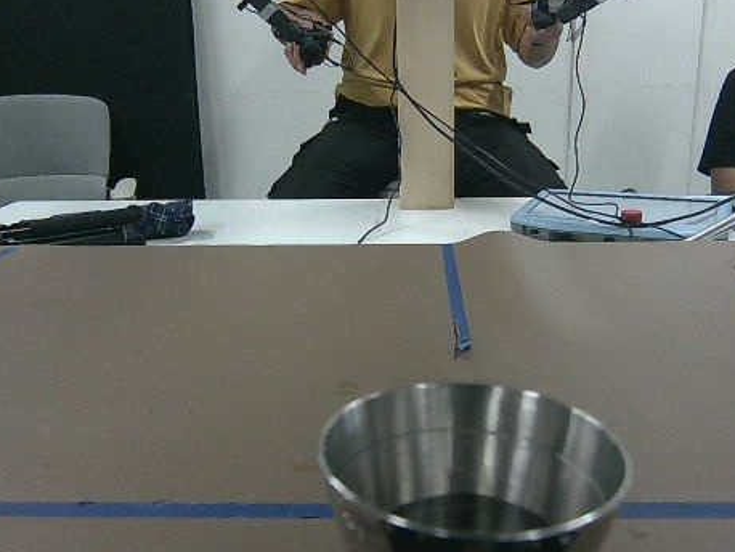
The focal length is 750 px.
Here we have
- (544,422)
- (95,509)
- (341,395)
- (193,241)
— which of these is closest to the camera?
(544,422)

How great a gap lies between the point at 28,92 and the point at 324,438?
95.53 inches

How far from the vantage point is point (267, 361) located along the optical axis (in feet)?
1.46

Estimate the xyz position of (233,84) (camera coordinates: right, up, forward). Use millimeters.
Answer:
(-442, 635, 2468)

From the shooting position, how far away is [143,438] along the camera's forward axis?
0.37 metres

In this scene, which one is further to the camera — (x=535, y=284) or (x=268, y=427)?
(x=535, y=284)

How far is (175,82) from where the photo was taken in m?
2.34

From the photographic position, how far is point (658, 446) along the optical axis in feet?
1.12

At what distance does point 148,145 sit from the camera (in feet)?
7.83

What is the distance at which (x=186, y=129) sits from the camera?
2.38m

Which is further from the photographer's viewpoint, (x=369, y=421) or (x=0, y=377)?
(x=0, y=377)

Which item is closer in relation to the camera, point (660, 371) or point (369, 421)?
point (369, 421)

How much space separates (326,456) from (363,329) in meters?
0.26

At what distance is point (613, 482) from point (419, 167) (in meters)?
1.06

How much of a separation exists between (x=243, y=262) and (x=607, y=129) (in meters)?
2.12

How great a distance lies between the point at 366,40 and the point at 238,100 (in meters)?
0.93

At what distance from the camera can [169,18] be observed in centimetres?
228.9

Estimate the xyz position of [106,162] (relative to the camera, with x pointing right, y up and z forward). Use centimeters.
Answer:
(-80.7, 35.2, 233.8)

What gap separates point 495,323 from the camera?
0.49 m

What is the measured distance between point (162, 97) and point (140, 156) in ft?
0.67

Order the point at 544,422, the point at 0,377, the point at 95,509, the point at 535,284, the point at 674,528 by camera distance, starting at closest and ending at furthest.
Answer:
the point at 544,422, the point at 674,528, the point at 95,509, the point at 0,377, the point at 535,284

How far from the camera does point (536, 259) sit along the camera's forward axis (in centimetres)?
62.5

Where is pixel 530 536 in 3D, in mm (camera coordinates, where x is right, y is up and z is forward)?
(40, -64, 184)
